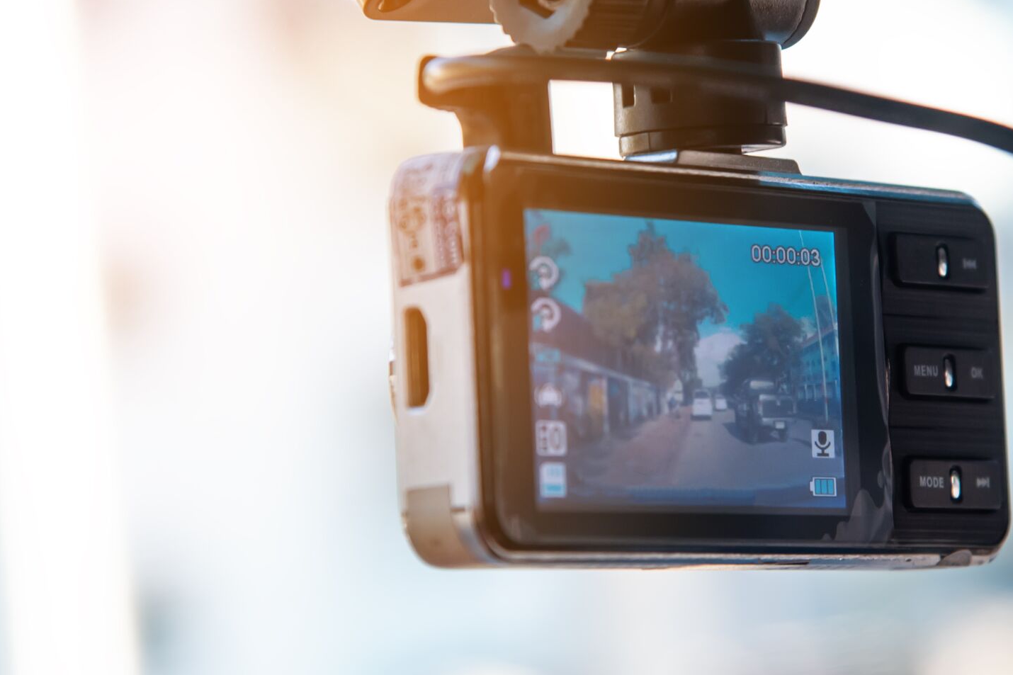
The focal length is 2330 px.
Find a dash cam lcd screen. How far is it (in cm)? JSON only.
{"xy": [683, 365], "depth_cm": 31.5}
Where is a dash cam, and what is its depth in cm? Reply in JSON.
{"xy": [672, 248], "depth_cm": 31.7}
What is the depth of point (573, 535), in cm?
29.5
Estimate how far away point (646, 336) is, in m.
0.313
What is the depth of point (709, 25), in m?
0.328
